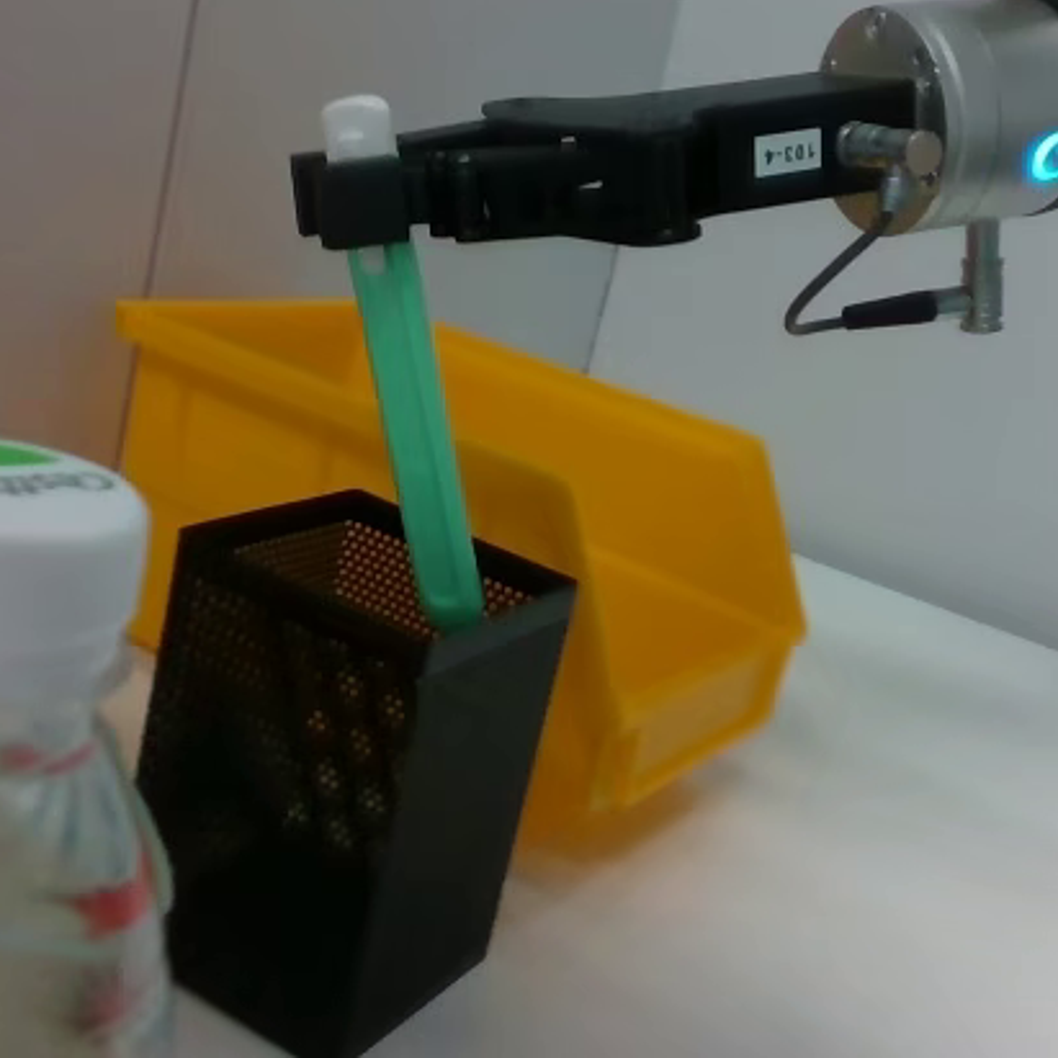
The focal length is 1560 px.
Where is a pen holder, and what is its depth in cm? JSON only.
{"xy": [335, 763], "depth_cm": 34.8}
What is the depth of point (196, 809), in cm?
36.9
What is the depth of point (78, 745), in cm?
16.7
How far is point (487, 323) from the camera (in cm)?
80.6
